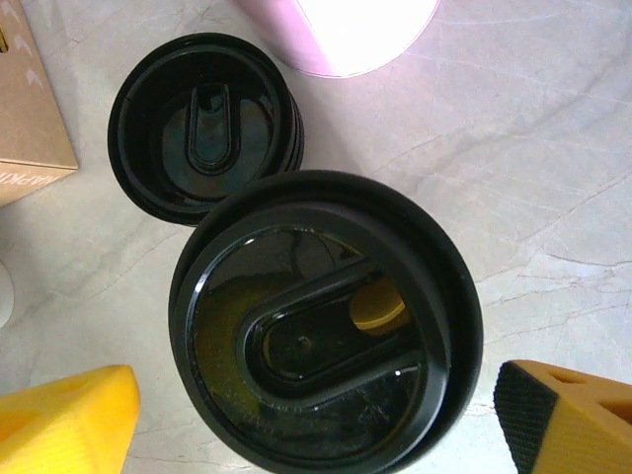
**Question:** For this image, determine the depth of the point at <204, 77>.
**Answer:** I'd say 19.0 centimeters.

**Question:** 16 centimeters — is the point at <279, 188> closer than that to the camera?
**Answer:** yes

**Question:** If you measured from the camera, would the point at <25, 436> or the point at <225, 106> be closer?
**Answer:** Should be the point at <25, 436>.

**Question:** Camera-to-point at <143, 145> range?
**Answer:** Somewhere near 19.3 centimeters.

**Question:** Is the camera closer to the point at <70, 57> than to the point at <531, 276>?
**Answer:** no

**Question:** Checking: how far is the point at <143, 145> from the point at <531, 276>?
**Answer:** My estimate is 20.5 centimeters.

